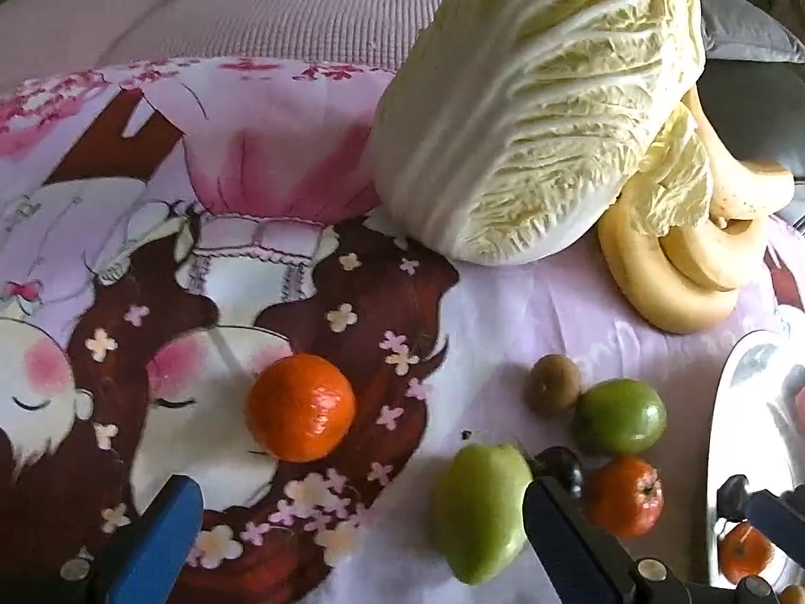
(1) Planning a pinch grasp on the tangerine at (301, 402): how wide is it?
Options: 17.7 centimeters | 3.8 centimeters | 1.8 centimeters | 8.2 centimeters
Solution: 3.8 centimeters
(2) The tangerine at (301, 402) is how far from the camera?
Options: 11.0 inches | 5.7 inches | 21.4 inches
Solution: 5.7 inches
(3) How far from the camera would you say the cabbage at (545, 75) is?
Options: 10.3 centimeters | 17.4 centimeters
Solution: 10.3 centimeters
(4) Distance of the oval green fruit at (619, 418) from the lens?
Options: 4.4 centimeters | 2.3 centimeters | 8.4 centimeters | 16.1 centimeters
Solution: 16.1 centimeters
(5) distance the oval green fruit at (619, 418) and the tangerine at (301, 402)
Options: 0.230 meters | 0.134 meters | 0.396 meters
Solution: 0.134 meters
